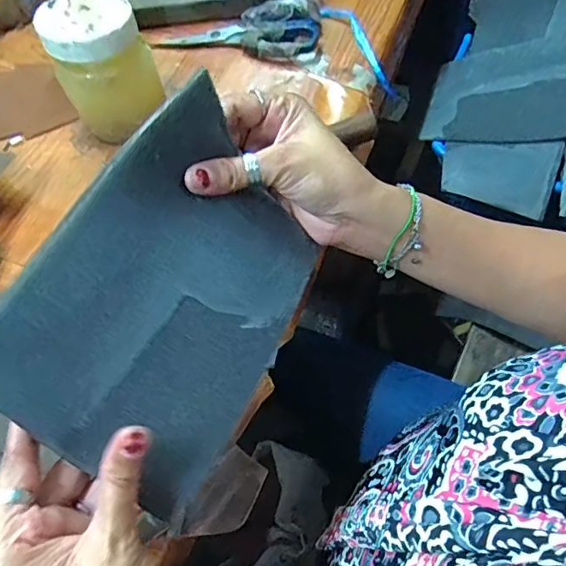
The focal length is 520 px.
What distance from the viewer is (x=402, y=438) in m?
0.411

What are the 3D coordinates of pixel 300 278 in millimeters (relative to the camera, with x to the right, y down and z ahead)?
(12, -2, 347)

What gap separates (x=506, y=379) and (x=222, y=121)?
0.728 ft

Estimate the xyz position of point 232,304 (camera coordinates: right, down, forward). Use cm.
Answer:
(-3.0, 1.4, 31.5)

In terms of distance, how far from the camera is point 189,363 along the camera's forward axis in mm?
298

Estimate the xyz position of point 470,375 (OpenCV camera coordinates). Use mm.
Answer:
(258, 128, 696)

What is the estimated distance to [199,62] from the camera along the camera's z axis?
0.602 metres

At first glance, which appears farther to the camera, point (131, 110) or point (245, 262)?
point (131, 110)

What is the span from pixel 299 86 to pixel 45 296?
1.287 ft

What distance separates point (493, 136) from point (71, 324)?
57.8 cm

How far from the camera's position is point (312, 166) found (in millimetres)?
326

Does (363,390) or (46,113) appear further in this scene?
(363,390)

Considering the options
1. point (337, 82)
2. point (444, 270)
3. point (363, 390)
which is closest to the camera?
point (444, 270)

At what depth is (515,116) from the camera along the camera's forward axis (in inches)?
25.90

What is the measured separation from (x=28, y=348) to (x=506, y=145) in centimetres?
59.6

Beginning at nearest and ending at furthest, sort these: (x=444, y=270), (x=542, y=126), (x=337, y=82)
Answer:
(x=444, y=270) < (x=337, y=82) < (x=542, y=126)

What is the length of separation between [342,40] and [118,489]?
1.742ft

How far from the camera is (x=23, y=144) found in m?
0.560

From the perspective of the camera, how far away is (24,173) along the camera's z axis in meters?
0.542

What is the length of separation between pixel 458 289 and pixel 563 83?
415 millimetres

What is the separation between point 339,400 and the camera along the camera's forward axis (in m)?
0.794

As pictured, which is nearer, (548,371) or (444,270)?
(548,371)

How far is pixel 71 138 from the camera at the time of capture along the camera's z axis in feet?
1.845
